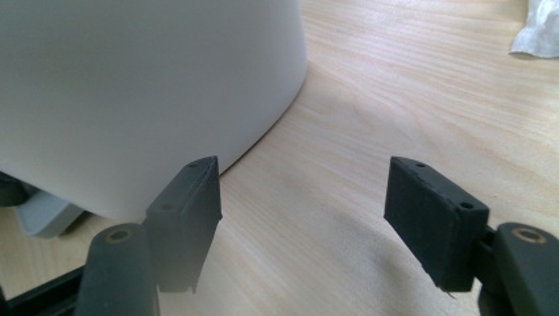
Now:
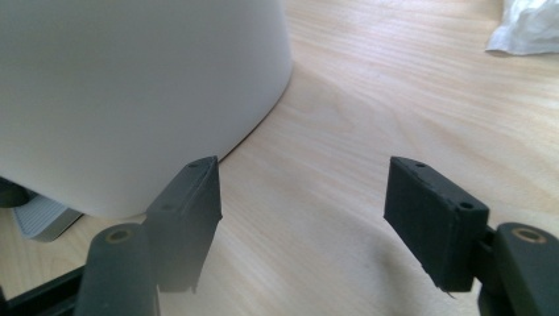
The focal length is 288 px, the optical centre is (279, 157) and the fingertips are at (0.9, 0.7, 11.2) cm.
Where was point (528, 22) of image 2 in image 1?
[556, 24]
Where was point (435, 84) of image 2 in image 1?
[458, 87]
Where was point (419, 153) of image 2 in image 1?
[443, 157]
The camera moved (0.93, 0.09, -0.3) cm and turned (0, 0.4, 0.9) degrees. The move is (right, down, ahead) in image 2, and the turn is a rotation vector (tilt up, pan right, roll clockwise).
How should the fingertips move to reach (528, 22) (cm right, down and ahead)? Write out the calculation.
Match in image 1: (556, 24)
Lens distortion: small
Without the rotation = (556, 24) rotated by (0, -0.4, -0.9) degrees = (550, 21)
Shift in x = 550 − 528 = 22 px
Pixels from centre = 550 − 279 = 271 px
Depth = (focal length × move right − pixels from centre × move ahead) ÷ shift = (288 × 0.93 − 271 × (-0.3)) ÷ 22 = (267.84 − (-81.3)) ÷ 22 = 349.14 ÷ 22 = 15.9 cm
Right of the camera ≈ 13.9 cm
Down from the camera ≈ -7.5 cm
From the fingertips = (right, down, depth) − fingertips = (13.9, -7.5, 15.9) − (0.9, 0.7, 11.2) = (13.0, -8.2, 4.7) cm
Between the fingers? no
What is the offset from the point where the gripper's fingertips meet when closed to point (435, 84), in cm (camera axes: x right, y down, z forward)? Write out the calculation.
Match in image 1: (458, 87)
Lens distortion: small
Without the rotation = (458, 87) rotated by (0, -0.4, -0.9) degrees = (454, 85)
Shift in x = 454 − 435 = 19 px
Pixels from centre = 454 − 279 = 175 px
Depth = (focal length × move right − pixels from centre × move ahead) ÷ shift = (288 × 0.93 − 175 × (-0.3)) ÷ 19 = (267.84 − (-52.5)) ÷ 19 = 320.34 ÷ 19 = 16.9 cm
Right of the camera = (x − centre x) × depth ÷ focal length = (435 − 279) × 16.9 ÷ 288 = 9.2 cm
Down from the camera = (y − centre y) × depth ÷ focal length = (84 − 157) × 16.9 ÷ 288 = -4.3 cm
From the fingertips = (right, down, depth) − fingertips = (9.2, -4.3, 16.9) − (0.9, 0.7, 11.2) = (8.3, -5.0, 5.7) cm
Between the fingers? no
